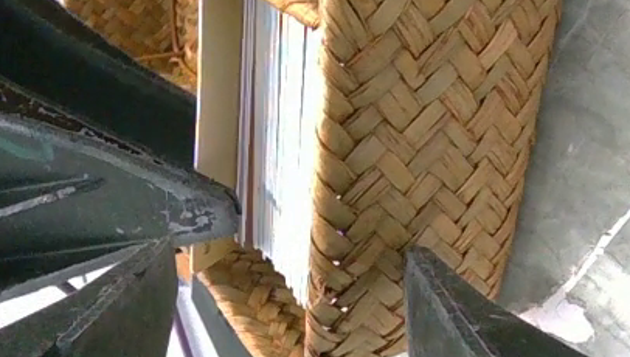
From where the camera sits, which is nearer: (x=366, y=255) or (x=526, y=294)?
(x=366, y=255)

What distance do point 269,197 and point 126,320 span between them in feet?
0.27

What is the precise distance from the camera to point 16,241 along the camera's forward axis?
0.18 m

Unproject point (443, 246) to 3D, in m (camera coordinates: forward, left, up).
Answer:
(0.154, -0.029, -0.015)

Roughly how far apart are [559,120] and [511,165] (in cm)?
1.5

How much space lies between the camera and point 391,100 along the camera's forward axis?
0.13 meters

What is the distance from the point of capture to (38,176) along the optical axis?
169 mm

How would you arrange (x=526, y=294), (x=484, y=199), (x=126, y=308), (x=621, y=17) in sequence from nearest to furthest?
1. (x=126, y=308)
2. (x=621, y=17)
3. (x=484, y=199)
4. (x=526, y=294)

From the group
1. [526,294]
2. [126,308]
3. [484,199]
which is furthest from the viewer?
[526,294]

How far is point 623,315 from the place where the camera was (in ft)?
0.49

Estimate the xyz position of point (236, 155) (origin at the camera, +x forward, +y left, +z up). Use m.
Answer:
(0.193, 0.022, 0.006)

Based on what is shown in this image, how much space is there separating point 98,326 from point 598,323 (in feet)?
0.38

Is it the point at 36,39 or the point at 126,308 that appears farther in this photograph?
the point at 36,39

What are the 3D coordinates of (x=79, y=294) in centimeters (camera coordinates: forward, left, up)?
(11.0, 3.8, -1.9)

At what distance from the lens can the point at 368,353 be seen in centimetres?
15.7

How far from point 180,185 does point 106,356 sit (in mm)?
74

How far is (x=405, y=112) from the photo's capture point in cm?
13.1

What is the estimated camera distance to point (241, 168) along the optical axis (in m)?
0.19

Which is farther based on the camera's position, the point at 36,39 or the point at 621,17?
the point at 36,39

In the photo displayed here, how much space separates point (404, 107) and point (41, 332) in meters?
0.07

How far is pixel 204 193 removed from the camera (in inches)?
6.74

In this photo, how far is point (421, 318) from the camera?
12.0 centimetres

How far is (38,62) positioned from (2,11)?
0.052 ft
